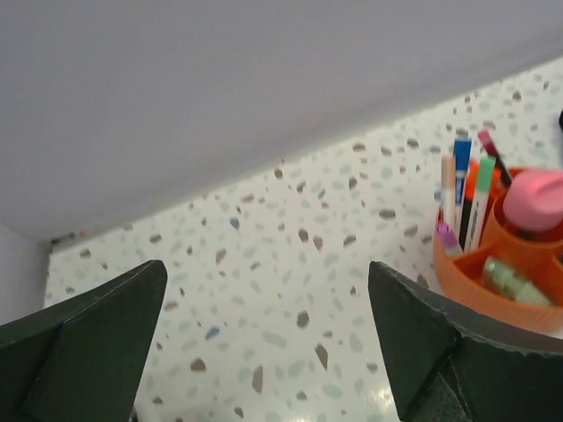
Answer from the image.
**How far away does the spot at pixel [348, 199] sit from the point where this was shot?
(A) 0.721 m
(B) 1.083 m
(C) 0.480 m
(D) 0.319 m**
(C) 0.480 m

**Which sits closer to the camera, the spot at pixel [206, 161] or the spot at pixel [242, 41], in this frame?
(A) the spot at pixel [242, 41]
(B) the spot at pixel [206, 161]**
(A) the spot at pixel [242, 41]

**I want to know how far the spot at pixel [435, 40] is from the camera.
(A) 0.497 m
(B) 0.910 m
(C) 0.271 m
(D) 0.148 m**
(A) 0.497 m

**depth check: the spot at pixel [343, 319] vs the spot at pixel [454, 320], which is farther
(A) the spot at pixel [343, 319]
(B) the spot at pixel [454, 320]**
(A) the spot at pixel [343, 319]

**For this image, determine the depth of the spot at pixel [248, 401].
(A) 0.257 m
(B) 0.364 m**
(B) 0.364 m

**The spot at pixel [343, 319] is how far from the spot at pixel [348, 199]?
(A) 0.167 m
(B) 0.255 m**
(A) 0.167 m

